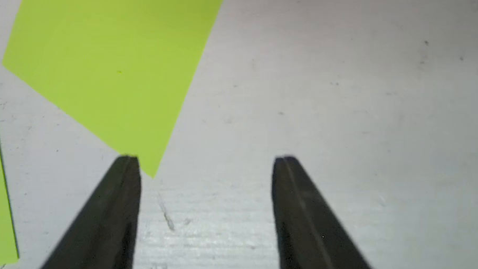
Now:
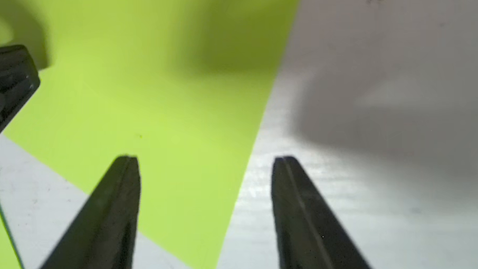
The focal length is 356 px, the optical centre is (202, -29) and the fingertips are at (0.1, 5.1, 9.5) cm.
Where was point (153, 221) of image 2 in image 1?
[113, 132]
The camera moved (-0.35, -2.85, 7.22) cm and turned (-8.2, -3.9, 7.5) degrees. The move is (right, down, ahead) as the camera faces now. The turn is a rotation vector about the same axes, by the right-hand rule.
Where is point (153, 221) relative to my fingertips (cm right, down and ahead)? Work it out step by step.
In image 1: (113, 132)
Lens distortion: small
Without the rotation = (113, 132) rotated by (8.2, 3.9, -7.5) degrees = (159, 80)
Shift in y = 80 - 221 = -141 px
Pixels from centre = 80 - (-29) = 109 px
Depth = (focal length * move down - pixels from centre * move ahead) / shift = (356 * (-2.85) - 109 * 7.22) / (-141) = (-1014.6 - 786.98) / (-141) = -1801.58 / (-141) = 12.8 cm
Right of the camera: about -1.8 cm
Down from the camera: about 8.4 cm
Offset = (right, down, depth) - fingertips = (-1.8, 8.4, 12.8) - (0.1, 5.1, 9.5) = (-1.9, 3.3, 3.3) cm
If I closed now, would that point be between the fingertips? no
